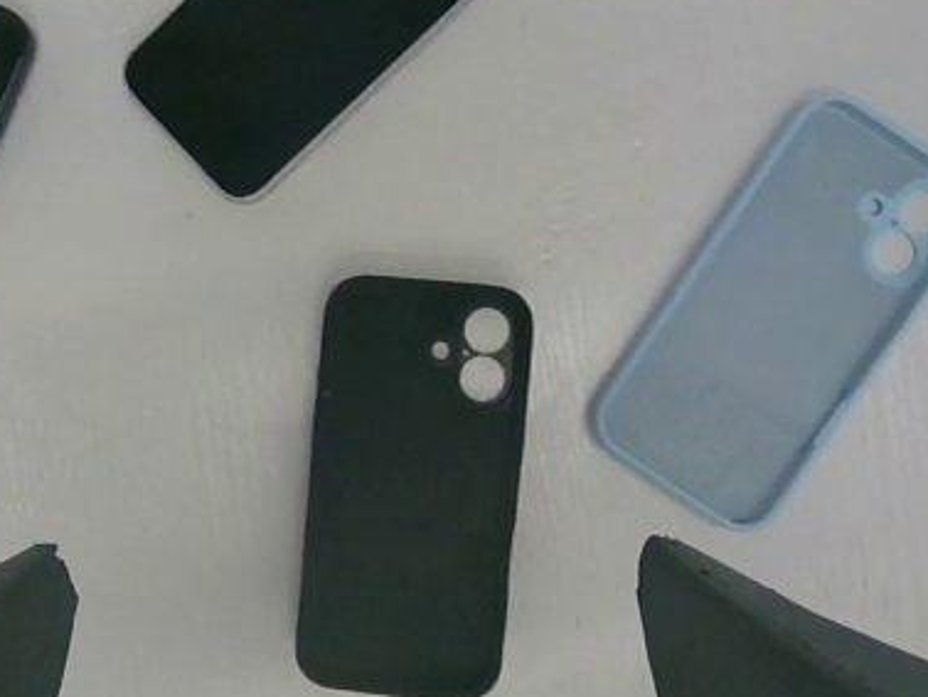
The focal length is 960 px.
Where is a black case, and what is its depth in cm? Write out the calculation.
Pixel: (412, 511)
Edges: (395, 692), (431, 282)
Span in the image = sqrt((431 - 395)^2 + (692 - 282)^2) = 412 px
Real span ≈ 14.9 cm
Depth = focal length * real span / span in the image = 960 * 14.9 / 412 = 34.7 cm
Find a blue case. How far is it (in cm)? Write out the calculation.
Pixel: (816, 264)
Edges: (662, 483), (905, 137)
Span in the image = sqrt((905 - 662)^2 + (483 - 137)^2) = 423 px
Real span ≈ 14.7 cm
Depth = focal length * real span / span in the image = 960 * 14.7 / 423 = 33.4 cm
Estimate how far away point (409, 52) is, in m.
0.34
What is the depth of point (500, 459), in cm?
34.6
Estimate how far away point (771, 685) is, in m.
0.10
